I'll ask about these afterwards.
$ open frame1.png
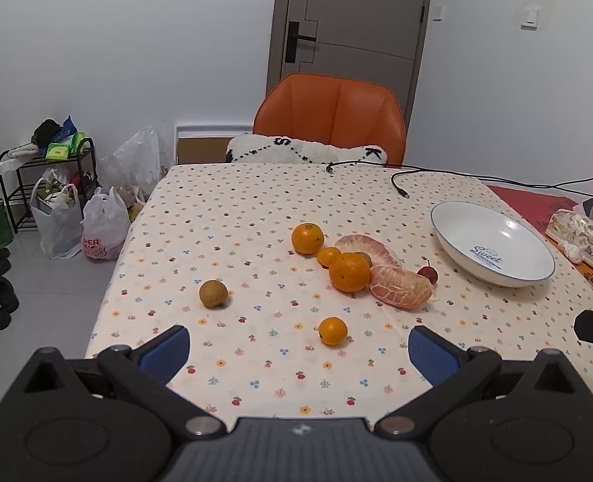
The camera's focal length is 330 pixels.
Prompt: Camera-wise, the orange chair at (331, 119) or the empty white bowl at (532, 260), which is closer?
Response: The closer one is the empty white bowl.

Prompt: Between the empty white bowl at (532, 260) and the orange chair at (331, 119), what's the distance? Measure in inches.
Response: About 31.2 in apart.

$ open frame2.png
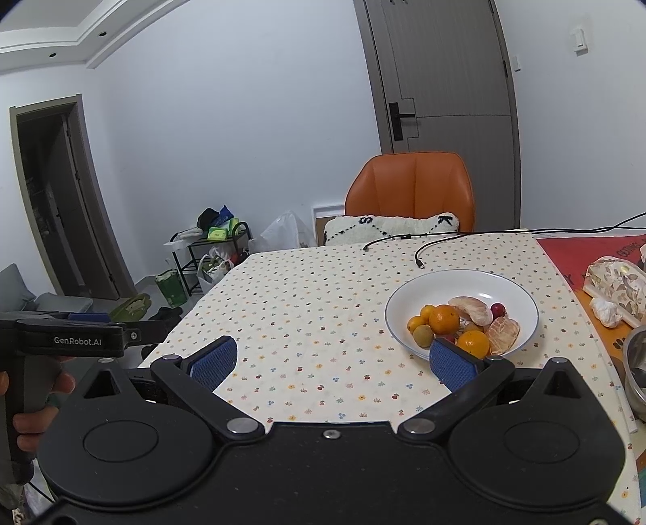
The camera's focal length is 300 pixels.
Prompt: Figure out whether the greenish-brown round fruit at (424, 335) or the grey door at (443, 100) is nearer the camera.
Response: That would be the greenish-brown round fruit.

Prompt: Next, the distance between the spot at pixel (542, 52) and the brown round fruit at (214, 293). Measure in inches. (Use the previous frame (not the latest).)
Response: Close to 54.4 in.

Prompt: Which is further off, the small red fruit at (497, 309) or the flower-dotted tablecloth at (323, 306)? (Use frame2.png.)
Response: The flower-dotted tablecloth is further.

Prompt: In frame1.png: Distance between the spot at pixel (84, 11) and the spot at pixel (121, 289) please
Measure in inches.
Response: About 72.4 in.

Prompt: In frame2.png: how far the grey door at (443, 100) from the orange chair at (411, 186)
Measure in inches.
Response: I get 36.4 in.

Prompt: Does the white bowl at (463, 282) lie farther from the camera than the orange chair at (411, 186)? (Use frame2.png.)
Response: no

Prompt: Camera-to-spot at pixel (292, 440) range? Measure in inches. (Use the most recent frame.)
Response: It's 2.1 in away.

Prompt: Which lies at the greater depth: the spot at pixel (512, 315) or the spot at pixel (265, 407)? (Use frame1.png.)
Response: The spot at pixel (512, 315).

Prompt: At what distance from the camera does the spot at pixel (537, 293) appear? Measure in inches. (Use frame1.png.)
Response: Estimated at 14.7 in.

